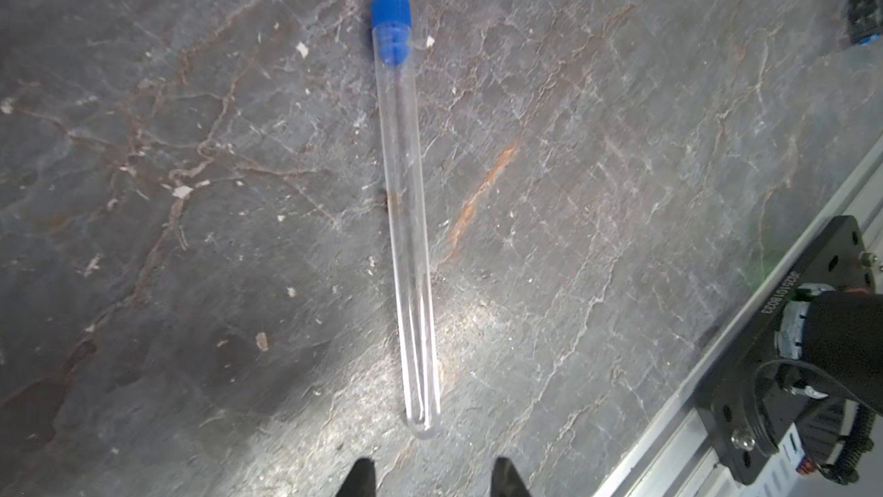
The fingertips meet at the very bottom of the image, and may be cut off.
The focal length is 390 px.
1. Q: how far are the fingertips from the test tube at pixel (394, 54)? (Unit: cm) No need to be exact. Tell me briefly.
The test tube lies roughly 14 centimeters from the fingertips.
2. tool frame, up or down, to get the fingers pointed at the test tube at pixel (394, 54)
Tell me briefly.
It's up.
